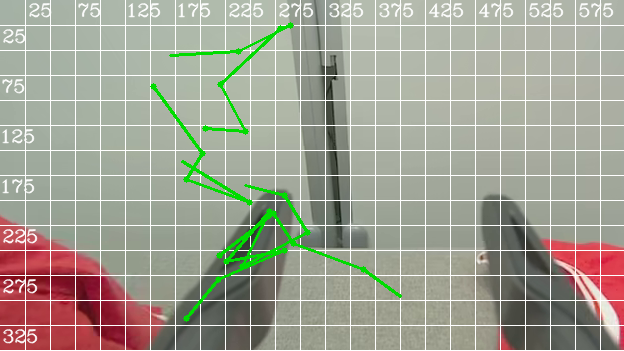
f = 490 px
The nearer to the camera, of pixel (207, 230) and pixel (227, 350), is pixel (227, 350).
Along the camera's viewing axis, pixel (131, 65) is 720 millimeters out.
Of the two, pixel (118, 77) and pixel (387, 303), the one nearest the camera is pixel (387, 303).
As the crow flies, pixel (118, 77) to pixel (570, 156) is 644 millimeters.
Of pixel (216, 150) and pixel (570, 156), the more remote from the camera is pixel (216, 150).
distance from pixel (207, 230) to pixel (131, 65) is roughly 266 millimeters
